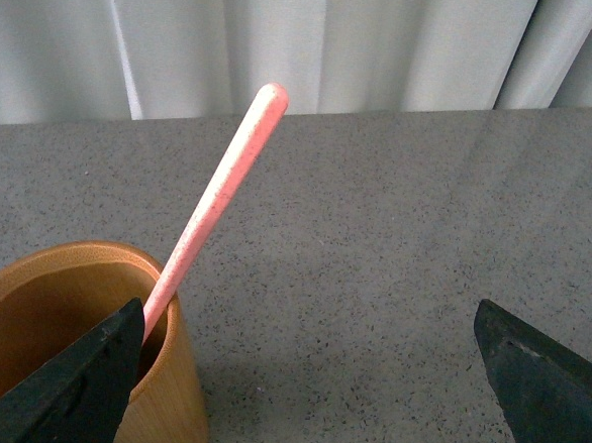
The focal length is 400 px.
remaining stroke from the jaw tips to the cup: 5.2 cm
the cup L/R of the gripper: left
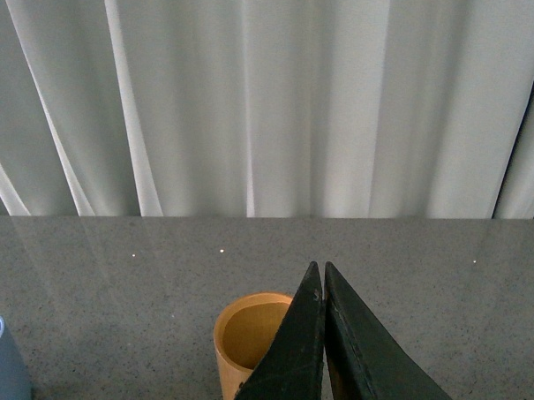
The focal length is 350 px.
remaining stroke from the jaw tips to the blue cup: 13.0 cm
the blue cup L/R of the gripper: left
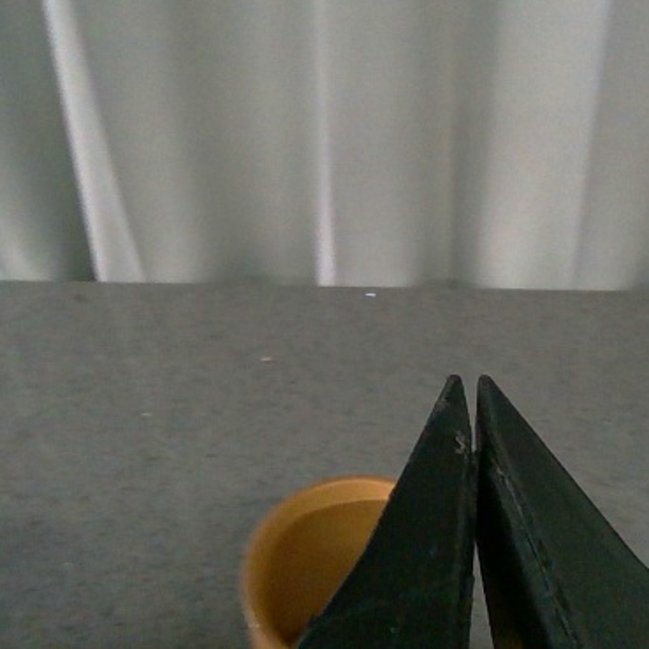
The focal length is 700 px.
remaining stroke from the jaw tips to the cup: 10.9 cm
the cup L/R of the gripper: left
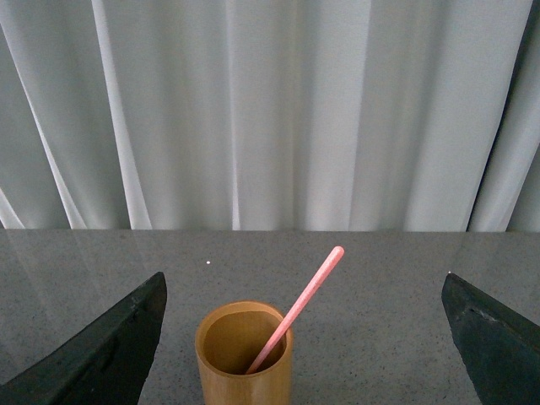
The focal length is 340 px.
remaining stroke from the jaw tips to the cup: 13.9 cm
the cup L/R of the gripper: left
